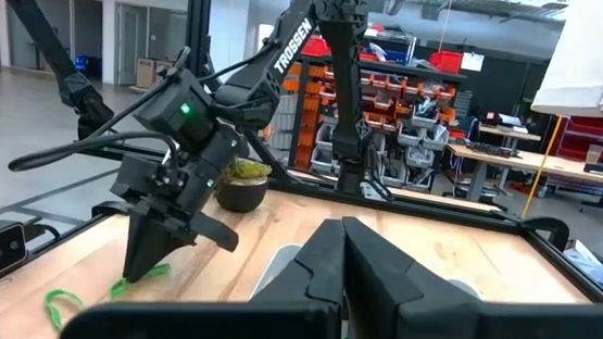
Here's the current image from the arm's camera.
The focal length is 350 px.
**Question:** Which is the far one, the spot at <321, 92> or the spot at <426, 126>?
**Answer:** I'd go with the spot at <321, 92>.

**Question:** does the spot at <329, 95> sit further than 1.3 m away from the lens
True or false?
**Answer:** true

**Question:** How far is the spot at <343, 16> located from the spot at <329, 95> (metres)?
**Answer:** My estimate is 1.89 m.

